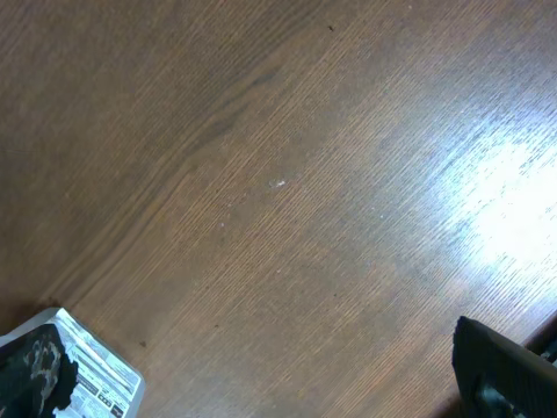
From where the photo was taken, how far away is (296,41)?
290 millimetres

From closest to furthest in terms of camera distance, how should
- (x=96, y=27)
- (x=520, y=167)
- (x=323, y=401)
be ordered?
(x=96, y=27), (x=520, y=167), (x=323, y=401)

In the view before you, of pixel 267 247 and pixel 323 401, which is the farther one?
pixel 323 401

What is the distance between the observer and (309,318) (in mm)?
326

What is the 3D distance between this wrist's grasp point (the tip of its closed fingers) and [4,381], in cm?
5.1

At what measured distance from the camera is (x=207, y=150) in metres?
0.298

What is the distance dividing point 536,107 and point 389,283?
7.07 inches

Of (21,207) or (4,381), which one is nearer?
(4,381)

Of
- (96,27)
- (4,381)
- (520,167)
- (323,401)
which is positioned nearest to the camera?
(4,381)

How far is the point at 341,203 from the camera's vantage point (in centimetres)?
31.3

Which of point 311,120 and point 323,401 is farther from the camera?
point 323,401

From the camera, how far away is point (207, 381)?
1.080ft

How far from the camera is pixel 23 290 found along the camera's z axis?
30.5 cm

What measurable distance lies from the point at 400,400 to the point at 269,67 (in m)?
0.306

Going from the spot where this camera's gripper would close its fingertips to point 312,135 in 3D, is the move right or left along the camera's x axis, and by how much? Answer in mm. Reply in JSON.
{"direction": "right", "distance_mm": 36}

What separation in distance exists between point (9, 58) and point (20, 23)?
2.8 centimetres

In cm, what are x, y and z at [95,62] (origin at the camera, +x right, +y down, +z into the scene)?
(-14.3, -11.5, 28.1)

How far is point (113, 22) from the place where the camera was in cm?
27.8

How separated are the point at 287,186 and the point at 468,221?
151 mm

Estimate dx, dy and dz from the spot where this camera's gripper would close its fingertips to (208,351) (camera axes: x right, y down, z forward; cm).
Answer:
(-5.2, 9.0, 23.0)

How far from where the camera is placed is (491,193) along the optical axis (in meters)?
0.320

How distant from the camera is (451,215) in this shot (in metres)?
0.321

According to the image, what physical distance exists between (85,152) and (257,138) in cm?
14.0

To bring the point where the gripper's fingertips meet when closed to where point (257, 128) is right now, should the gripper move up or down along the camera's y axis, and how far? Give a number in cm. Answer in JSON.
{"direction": "up", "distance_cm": 9.8}

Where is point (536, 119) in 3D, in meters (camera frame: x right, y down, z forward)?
(0.201, -0.071, 0.313)

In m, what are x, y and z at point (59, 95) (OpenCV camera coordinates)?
(-0.174, -0.090, 0.283)

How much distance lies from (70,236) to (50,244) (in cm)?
1.9
